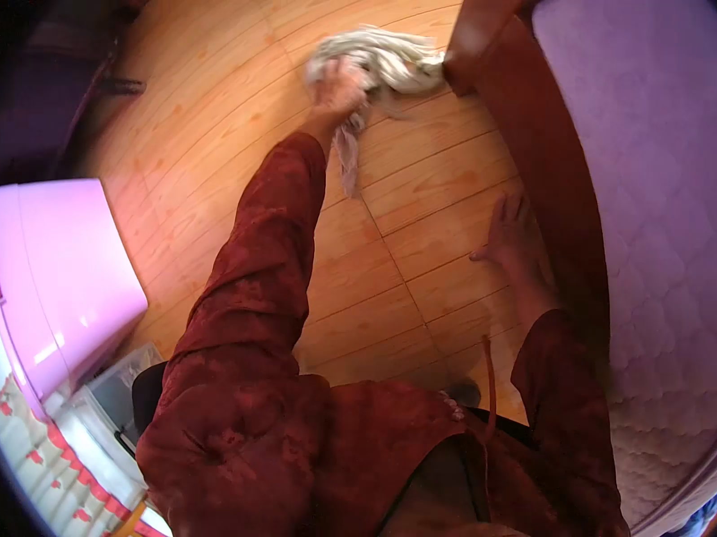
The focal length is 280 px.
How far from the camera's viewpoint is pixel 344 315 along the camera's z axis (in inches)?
22.76

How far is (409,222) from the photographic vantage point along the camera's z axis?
20.19 inches

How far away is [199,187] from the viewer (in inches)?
21.06

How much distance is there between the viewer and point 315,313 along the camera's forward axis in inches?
23.30

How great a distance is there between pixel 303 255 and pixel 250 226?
60 mm

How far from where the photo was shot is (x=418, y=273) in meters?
0.529

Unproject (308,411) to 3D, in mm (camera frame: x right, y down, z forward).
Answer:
(-33, 89, 154)

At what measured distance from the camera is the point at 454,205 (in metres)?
0.500

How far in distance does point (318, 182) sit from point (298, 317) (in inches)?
6.10

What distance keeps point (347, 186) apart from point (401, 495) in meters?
0.469

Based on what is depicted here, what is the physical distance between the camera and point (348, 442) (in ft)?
0.654

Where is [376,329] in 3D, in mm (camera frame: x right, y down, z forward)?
(37, 127, 566)

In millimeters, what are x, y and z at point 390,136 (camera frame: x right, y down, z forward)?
(55, -244, 463)

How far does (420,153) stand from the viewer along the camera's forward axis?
476 mm

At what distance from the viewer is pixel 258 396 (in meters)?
0.127

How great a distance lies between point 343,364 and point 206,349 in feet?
1.531
